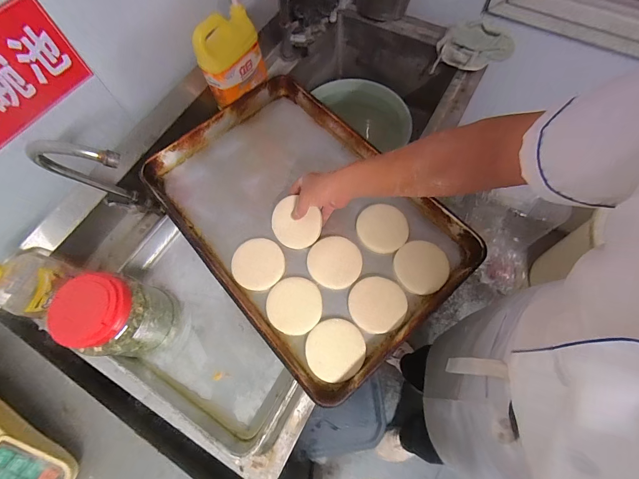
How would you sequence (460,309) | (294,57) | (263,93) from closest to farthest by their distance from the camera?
(263,93) → (294,57) → (460,309)

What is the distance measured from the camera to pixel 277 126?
72.5 cm

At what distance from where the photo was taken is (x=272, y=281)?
0.589 metres

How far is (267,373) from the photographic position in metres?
0.569

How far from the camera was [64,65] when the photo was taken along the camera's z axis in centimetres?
54.7

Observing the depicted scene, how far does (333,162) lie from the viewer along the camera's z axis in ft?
2.258

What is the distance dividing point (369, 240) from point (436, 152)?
22.5cm

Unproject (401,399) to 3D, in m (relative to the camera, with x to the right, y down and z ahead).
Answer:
(0.323, 0.632, 1.220)

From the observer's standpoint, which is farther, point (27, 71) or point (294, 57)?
point (294, 57)

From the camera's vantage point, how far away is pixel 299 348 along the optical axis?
0.540 meters

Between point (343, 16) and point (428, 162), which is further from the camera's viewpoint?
point (343, 16)

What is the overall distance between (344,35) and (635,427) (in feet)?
3.738

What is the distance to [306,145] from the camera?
0.698m

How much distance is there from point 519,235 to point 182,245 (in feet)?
4.917

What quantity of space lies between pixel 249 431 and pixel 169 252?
0.400 meters

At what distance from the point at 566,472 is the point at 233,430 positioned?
0.473 m

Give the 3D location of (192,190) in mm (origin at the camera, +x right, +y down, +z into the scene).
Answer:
(-277, -108, 676)

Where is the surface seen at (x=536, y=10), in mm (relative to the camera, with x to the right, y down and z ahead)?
(607, -642, 866)

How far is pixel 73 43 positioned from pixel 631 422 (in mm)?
858

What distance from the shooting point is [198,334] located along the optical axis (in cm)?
60.7

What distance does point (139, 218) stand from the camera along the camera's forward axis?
72.4cm

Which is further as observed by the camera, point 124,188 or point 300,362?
point 124,188

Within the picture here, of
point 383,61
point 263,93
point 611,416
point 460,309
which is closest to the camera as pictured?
point 611,416
